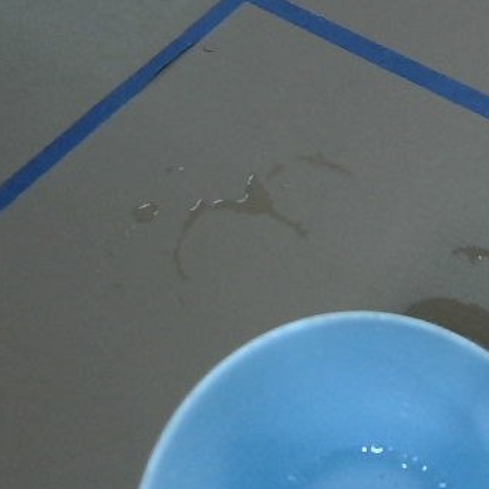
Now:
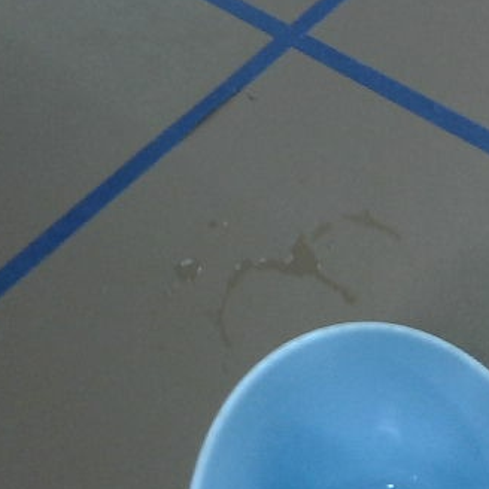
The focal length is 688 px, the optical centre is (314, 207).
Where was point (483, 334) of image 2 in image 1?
[430, 259]
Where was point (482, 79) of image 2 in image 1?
[430, 25]
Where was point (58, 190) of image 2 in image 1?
[18, 143]
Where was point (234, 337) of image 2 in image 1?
[191, 272]
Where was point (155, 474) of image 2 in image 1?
[116, 401]
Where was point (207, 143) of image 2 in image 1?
[164, 94]
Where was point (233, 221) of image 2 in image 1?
[189, 165]
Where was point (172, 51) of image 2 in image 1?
[128, 8]
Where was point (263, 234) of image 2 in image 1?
[218, 176]
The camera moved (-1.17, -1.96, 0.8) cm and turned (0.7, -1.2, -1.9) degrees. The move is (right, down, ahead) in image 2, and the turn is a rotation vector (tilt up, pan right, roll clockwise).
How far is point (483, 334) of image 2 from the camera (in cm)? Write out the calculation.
In image 1: (430, 259)
Lens distortion: small
Without the rotation = (430, 259) rotated by (-0.7, 1.2, 1.9) degrees = (443, 272)
Disparity in y = 272 - 334 = -62 px
Pixels from centre = 272 - 207 = 65 px
Depth = (focal length * move down - pixels from centre * move ahead) / disparity = (688 * (-1.96) - 65 * 0.8) / (-62) = (-1348.48 - 52) / (-62) = -1400.48 / (-62) = 22.6 cm
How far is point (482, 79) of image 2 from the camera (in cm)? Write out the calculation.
In image 1: (430, 25)
Lens distortion: small
Without the rotation = (430, 25) rotated by (-0.7, 1.2, 1.9) degrees = (450, 37)
Disparity in y = 37 - 79 = -42 px
Pixels from centre = 37 - 207 = -170 px
Depth = (focal length * move down - pixels from centre * move ahead) / disparity = (688 * (-1.96) - (-170) * 0.8) / (-42) = (-1348.48 - (-136)) / (-42) = -1212.48 / (-42) = 28.9 cm
